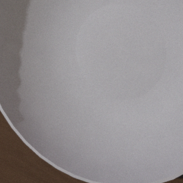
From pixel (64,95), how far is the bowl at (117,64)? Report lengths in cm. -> 6 centimetres.
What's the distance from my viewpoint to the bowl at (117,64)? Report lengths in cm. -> 24 centimetres.
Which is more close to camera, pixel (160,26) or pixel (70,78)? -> Pixel (160,26).
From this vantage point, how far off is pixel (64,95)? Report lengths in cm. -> 26 centimetres.
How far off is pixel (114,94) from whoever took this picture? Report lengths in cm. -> 25 centimetres.
